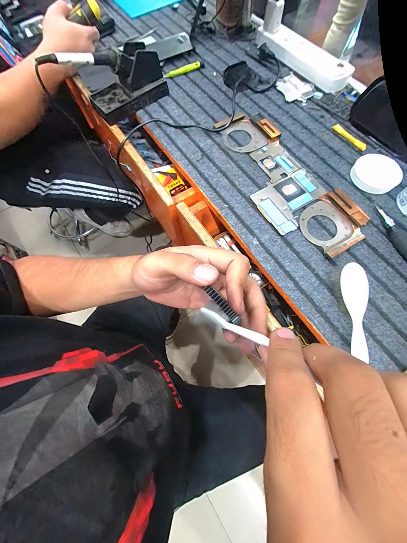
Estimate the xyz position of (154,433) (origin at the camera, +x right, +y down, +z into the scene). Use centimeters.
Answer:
(-6.6, 21.9, 27.9)

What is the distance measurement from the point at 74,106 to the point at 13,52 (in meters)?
0.17

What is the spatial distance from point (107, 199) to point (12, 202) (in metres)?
0.40

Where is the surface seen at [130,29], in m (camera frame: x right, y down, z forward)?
(-0.218, -0.720, 0.612)

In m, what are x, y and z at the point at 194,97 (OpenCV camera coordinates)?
(-0.022, -0.405, 0.480)

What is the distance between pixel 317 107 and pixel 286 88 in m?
0.09

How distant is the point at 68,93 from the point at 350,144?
0.85 meters

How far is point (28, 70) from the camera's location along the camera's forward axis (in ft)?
1.54

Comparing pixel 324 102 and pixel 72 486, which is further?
pixel 324 102

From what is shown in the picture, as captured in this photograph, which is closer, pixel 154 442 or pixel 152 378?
pixel 154 442

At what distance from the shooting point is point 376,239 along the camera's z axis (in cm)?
33.8

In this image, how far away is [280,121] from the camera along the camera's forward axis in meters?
0.44

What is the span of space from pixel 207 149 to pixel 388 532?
1.601 ft

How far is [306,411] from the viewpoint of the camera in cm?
7.5

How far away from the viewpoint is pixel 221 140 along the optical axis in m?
0.43

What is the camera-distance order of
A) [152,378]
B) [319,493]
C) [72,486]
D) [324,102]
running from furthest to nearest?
[324,102] → [152,378] → [72,486] → [319,493]

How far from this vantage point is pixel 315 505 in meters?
0.06

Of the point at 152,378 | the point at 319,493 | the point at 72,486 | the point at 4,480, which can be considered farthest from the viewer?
the point at 152,378

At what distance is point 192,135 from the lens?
0.43 metres

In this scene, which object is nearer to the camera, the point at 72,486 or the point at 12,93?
the point at 72,486

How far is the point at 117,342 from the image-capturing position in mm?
347

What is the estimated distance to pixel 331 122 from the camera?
433 millimetres

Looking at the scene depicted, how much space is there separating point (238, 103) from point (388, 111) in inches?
11.32
